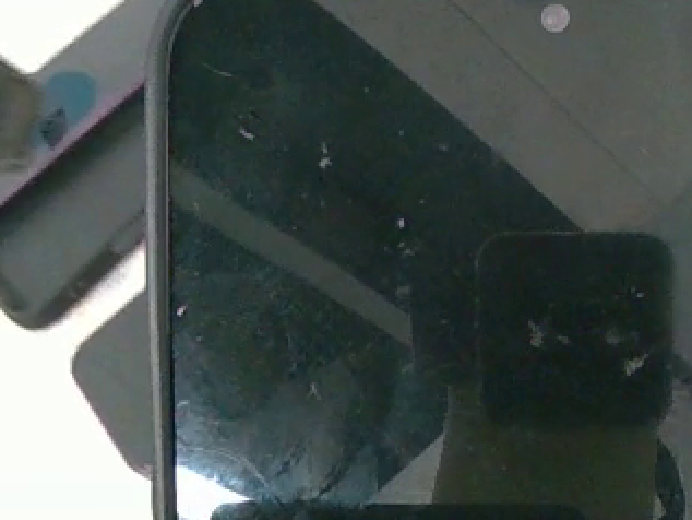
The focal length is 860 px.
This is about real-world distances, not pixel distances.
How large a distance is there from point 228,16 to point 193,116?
11mm

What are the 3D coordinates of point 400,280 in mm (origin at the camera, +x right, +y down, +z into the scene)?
(6, 2, 90)

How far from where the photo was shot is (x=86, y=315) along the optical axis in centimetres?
33.1

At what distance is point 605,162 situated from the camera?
8.7 centimetres

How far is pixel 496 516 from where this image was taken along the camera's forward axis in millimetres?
85

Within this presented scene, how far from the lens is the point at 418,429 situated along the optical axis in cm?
8.8

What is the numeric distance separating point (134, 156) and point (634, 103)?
0.309m

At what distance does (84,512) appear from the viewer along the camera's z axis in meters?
0.275

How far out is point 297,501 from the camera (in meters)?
0.089

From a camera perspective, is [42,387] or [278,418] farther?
[42,387]

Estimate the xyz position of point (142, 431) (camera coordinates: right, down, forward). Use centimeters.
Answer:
(-6.3, 5.5, 28.2)

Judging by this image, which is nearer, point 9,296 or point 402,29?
point 402,29

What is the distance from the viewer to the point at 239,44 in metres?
0.095

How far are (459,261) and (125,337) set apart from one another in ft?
0.779

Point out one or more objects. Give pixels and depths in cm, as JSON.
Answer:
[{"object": "phone", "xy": [494, 322], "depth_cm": 8.7}]

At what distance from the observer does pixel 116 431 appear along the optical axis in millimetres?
287

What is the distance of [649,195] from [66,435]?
0.831ft

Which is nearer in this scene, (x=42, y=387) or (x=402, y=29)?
(x=402, y=29)
